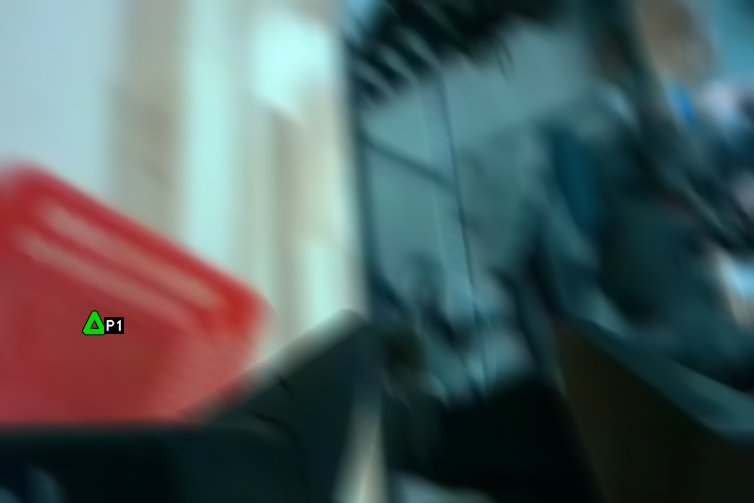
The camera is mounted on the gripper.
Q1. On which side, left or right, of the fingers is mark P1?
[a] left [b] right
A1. a

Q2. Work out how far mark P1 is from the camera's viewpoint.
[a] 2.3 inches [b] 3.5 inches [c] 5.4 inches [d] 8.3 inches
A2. d

